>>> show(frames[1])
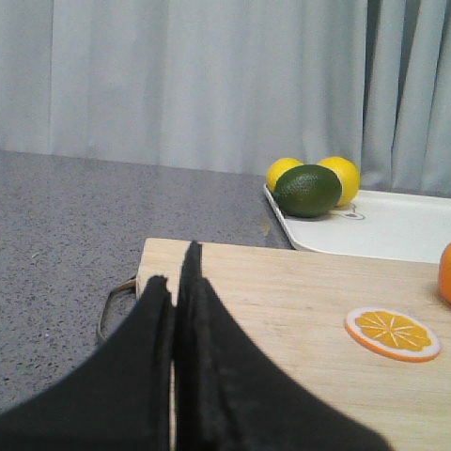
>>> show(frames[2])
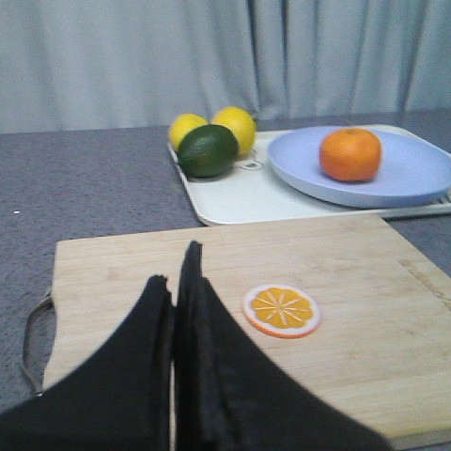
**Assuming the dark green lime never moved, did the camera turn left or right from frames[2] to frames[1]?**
left

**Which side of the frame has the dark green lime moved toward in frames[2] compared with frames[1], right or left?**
left

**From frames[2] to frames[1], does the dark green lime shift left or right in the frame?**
right

